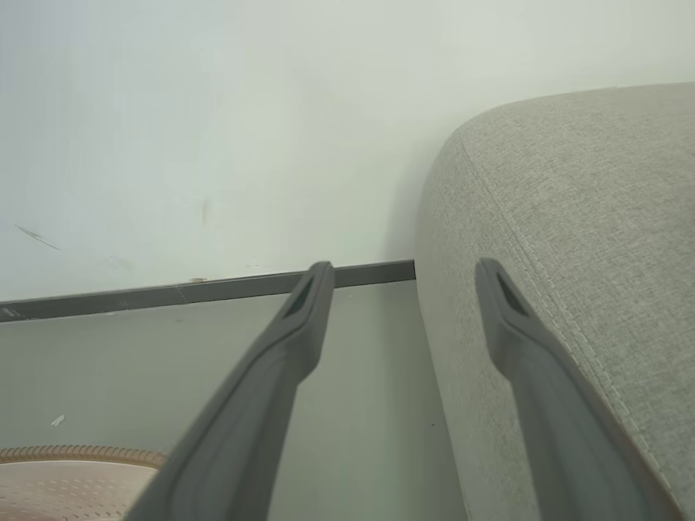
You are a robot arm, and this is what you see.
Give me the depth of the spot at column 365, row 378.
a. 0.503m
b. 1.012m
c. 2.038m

a. 0.503m

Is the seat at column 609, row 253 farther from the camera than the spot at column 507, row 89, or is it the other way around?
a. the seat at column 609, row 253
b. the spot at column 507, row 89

b. the spot at column 507, row 89

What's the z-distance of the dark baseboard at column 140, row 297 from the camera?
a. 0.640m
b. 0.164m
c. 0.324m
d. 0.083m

a. 0.640m

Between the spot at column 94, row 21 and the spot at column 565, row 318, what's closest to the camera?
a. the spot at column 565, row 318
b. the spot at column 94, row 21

a. the spot at column 565, row 318

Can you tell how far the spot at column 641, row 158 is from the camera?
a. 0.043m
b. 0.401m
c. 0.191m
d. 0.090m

c. 0.191m

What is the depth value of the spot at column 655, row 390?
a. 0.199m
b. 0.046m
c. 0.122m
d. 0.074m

c. 0.122m

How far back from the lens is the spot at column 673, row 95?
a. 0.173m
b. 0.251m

b. 0.251m

